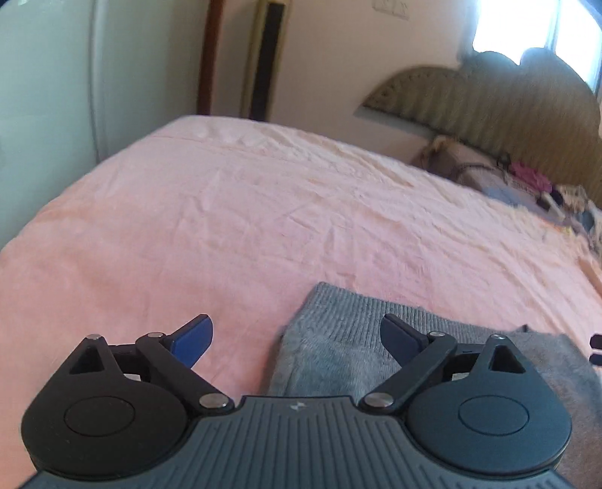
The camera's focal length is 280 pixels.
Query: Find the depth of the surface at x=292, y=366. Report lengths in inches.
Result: About 6.9 in from the camera.
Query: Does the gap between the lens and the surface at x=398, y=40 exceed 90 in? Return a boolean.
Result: False
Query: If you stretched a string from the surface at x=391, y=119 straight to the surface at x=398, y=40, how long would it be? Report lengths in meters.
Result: About 0.394 m apart.
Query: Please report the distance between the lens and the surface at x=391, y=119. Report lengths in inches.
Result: It's about 45.7 in away.
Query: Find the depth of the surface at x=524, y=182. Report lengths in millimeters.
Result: I'd say 998 mm.
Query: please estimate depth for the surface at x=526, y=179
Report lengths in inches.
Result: Roughly 39.9 in from the viewpoint.
